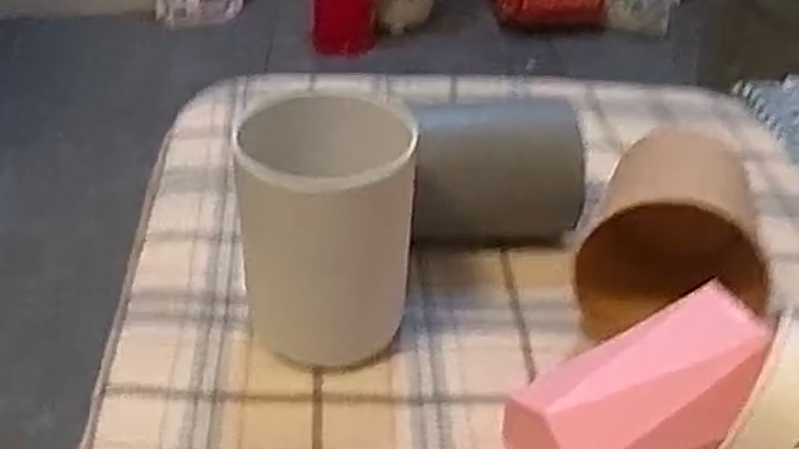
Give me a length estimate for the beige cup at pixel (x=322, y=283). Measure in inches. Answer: 4.6 inches
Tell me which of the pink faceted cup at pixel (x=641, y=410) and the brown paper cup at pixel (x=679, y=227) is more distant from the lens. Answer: the brown paper cup
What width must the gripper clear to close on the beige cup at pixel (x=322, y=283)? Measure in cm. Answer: 6.6 centimetres
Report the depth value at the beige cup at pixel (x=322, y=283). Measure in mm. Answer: 339 millimetres
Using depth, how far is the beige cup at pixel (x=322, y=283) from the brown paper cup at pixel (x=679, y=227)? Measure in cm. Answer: 18.0 centimetres
